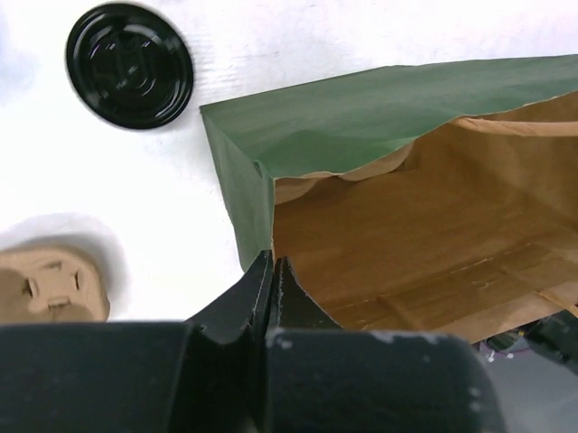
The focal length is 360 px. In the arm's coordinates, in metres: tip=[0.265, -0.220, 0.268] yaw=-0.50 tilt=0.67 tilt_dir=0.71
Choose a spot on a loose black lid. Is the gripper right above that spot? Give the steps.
Loose black lid: at (129, 65)
Going straight down, the gripper lands at: (222, 178)
Offset right in the picture ≈ -0.073 m
Offset up in the picture ≈ 0.100 m
Picture right, in the arm's axes = (cos(yaw), sin(yaw)) = (cos(-0.50), sin(-0.50)) = (0.878, -0.479)
Picture up, in the arm's axes = (-sin(yaw), cos(yaw)) = (0.479, 0.878)
Move = offset right * picture right + offset up * picture up = -0.073 * (0.878, -0.479) + 0.100 * (0.479, 0.878) = (-0.016, 0.123) m
Target = tip + move = (0.265, -0.220) + (-0.016, 0.123) = (0.249, -0.097) m
Distance to move = sqrt((-0.016)^2 + 0.123^2) = 0.124 m
Lined up (within 0.02 m)? 0.124 >= 0.02, so no
